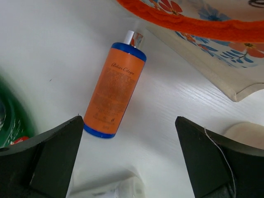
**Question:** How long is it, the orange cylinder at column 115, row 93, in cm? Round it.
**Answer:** I'd put the orange cylinder at column 115, row 93 at 16 cm.

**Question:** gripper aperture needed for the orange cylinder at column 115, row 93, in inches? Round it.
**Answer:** Approximately 2 in.

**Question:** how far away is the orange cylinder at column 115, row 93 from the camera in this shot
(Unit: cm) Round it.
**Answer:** Close to 22 cm.

